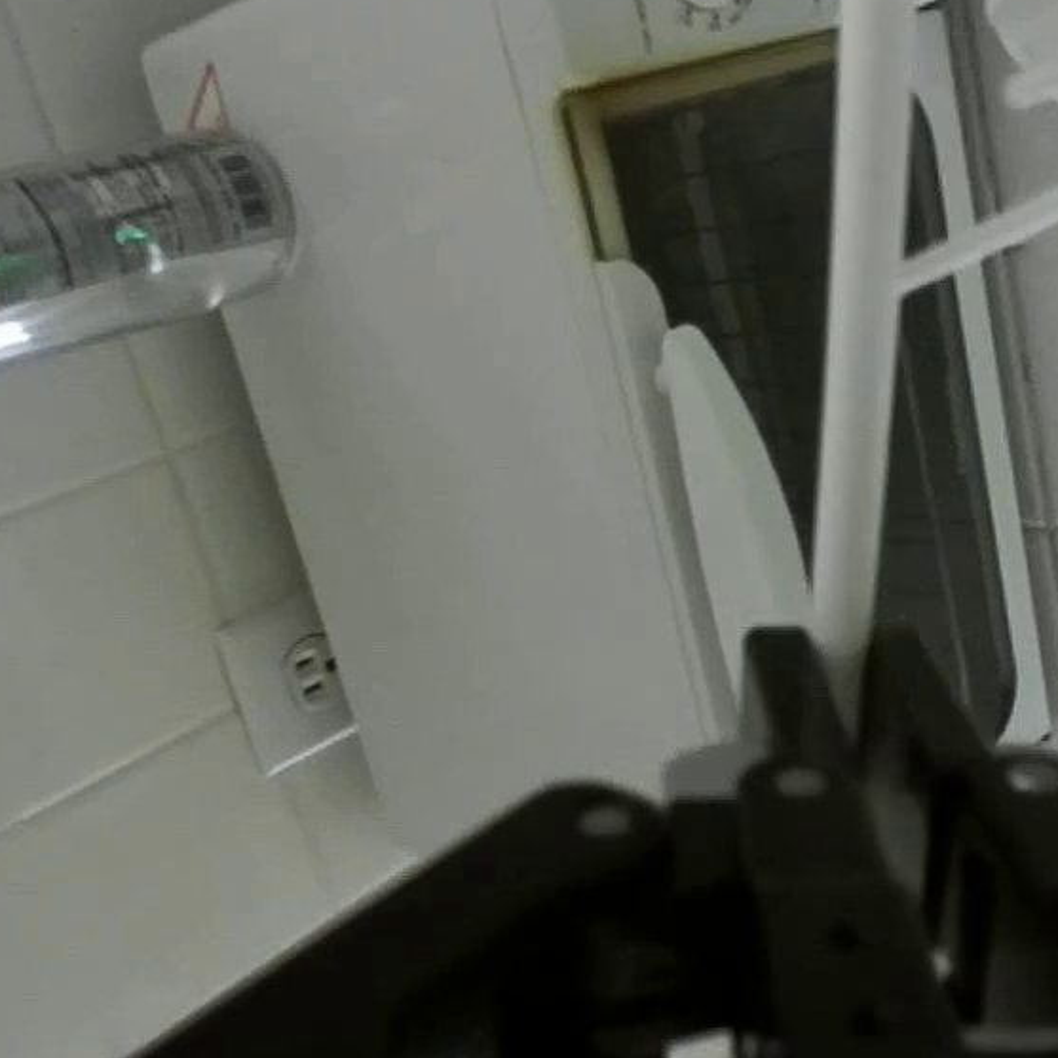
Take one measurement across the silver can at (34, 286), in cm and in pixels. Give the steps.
Real size ≈ 5.4 cm
Endpoints: (6, 173), (50, 350)
Apparent size = √((50 − 6)² + (350 − 173)²) = 182 px
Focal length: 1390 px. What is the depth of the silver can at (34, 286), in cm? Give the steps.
Depth = focal length × real size ÷ apparent size = 1390 × 5.4 ÷ 182 = 41.2 cm
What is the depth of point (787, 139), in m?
0.486
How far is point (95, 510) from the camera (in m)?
0.556
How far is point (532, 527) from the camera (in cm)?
45.6
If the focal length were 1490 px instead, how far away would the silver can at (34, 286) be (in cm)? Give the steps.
Depth = focal length × real size ÷ apparent size = 1490 × 5.4 ÷ 182 = 44.2 cm
